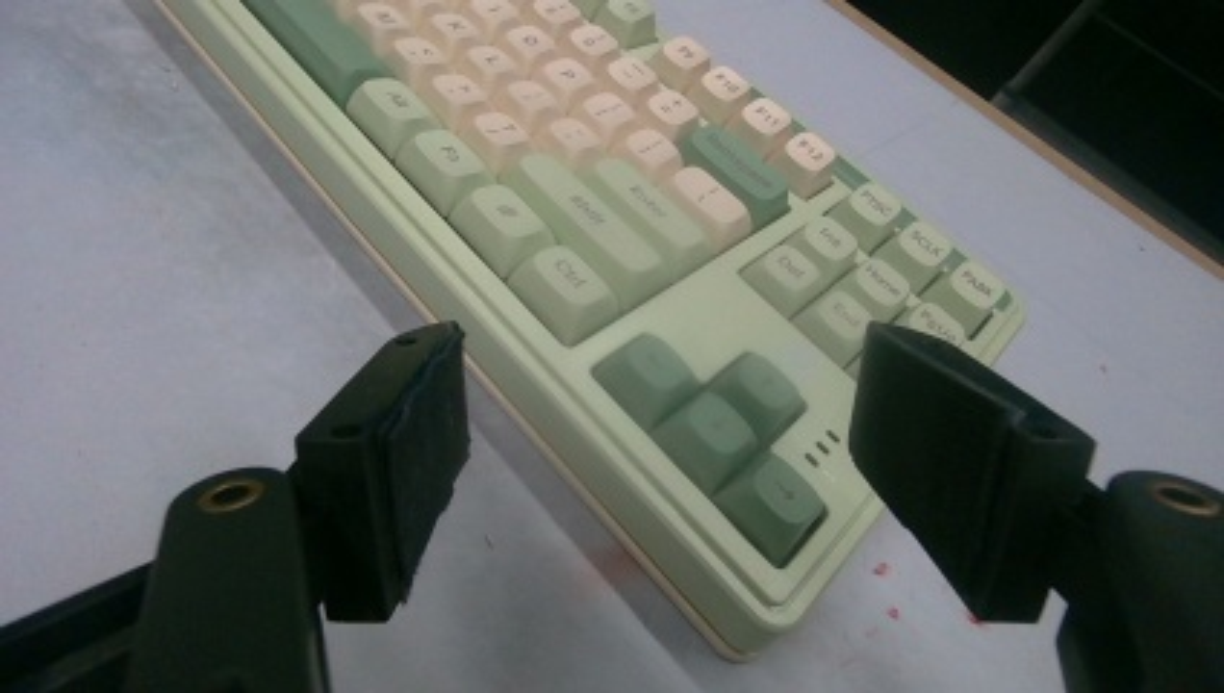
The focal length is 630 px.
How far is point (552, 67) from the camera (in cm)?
19.7
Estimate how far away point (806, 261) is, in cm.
17.4
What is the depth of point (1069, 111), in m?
1.349
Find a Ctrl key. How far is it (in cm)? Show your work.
Location: (558, 284)
Opposite edges: (532, 257), (597, 327)
Apparent size = sqrt((597 - 532)**2 + (327 - 257)**2) = 96 px
Actual size ~ 2.2 cm
Depth = focal length * actual size / apparent size = 630 * 2.2 / 96 = 14.4 cm
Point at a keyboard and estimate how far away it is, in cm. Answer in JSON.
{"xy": [601, 206], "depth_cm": 16.5}
